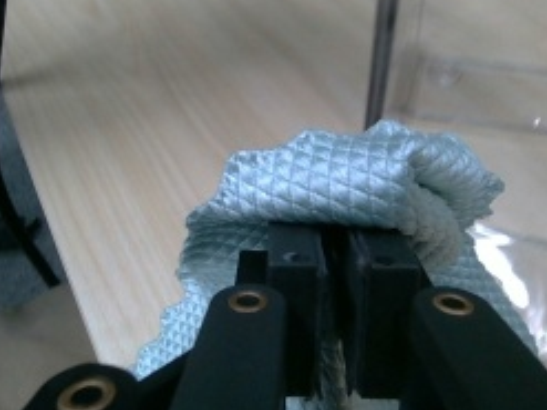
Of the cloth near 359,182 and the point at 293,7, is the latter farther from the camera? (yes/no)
Yes
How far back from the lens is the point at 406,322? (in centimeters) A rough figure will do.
Roughly 7 centimeters
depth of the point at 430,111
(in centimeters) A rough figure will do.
Roughly 22 centimeters
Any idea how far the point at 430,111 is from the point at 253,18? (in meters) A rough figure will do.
Roughly 0.12 meters
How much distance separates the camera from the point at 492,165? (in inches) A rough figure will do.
Roughly 8 inches
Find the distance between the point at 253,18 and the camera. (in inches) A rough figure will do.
Roughly 11 inches
